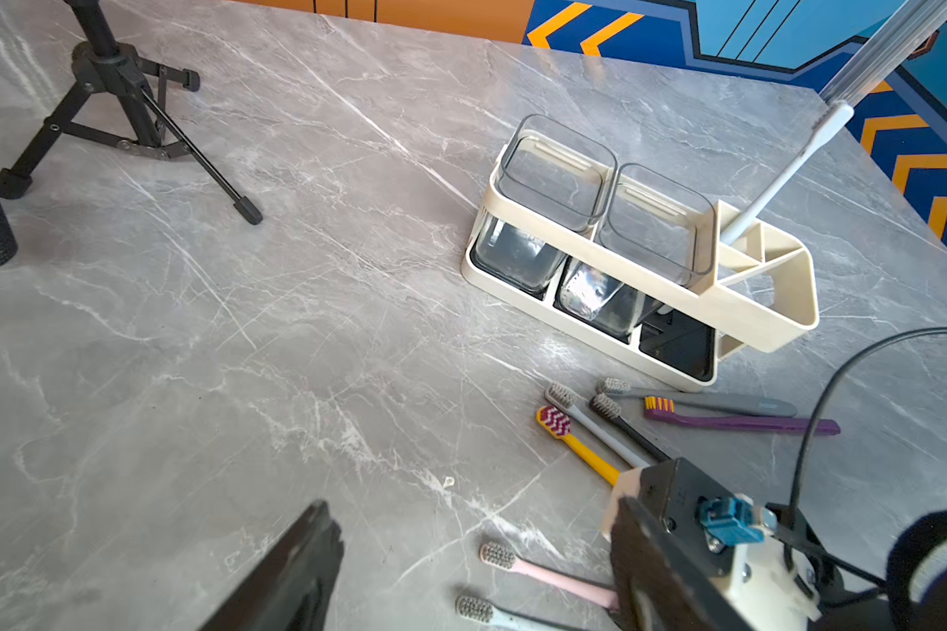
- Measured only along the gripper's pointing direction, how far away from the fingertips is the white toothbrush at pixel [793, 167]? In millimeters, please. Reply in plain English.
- The forward distance from the fingertips along the tool axis to the white toothbrush at pixel [793, 167] is 214 millimeters.
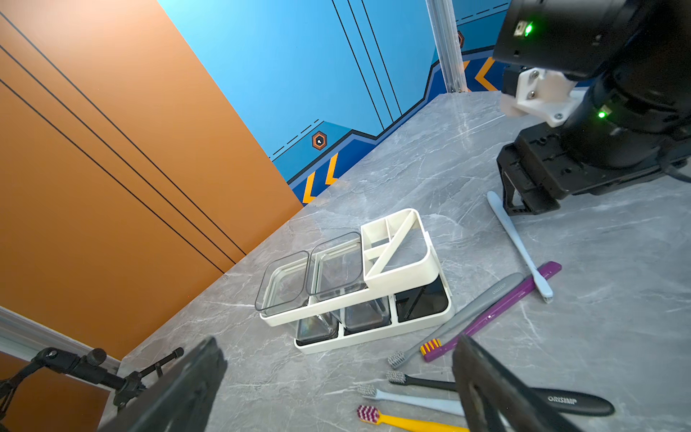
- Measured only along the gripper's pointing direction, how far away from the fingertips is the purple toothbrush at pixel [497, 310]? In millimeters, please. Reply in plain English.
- The forward distance from the fingertips along the tool axis to the purple toothbrush at pixel [497, 310] is 132 millimeters.
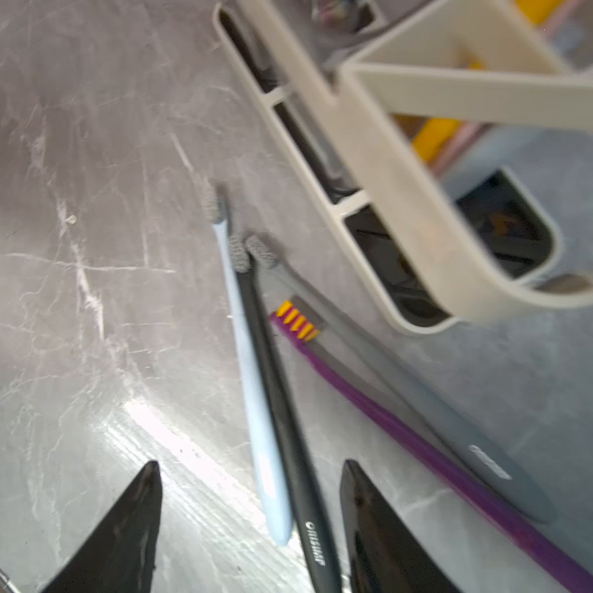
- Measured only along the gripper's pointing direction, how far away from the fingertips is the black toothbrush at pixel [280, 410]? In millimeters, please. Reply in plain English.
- The forward distance from the fingertips along the tool axis to the black toothbrush at pixel [280, 410] is 72 millimeters.
